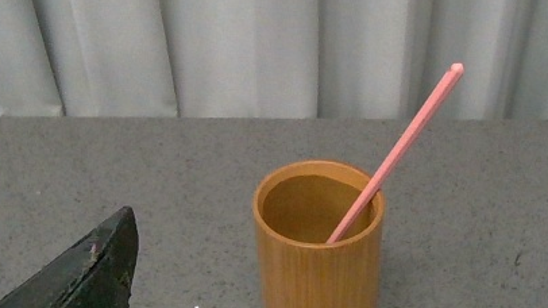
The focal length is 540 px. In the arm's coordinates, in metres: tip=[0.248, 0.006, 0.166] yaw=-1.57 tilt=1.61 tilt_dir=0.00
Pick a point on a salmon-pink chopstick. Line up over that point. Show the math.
Salmon-pink chopstick: at (440, 93)
Going straight down, the gripper lands: below the image
Gap right in the image ≈ 0.067 m
Gap up in the image ≈ 0.193 m
Image right, in the arm's axes = (cos(yaw), sin(yaw)) = (cos(-1.57), sin(-1.57)) = (0.001, -1.000)
Image up, in the arm's axes = (-sin(yaw), cos(yaw)) = (1.000, 0.001)
Move = gap right × image right + gap up × image up = 0.067 × (0.001, -1.000) + 0.193 × (1.000, 0.001) = (0.193, -0.067) m
New position = tip + move = (0.248, 0.006) + (0.193, -0.067) = (0.441, -0.061) m
Distance to move = √(0.193² + (-0.067)²) = 0.204 m
Lined up to begin with (within 0.02 m)? 0.204 ≥ 0.02, so no
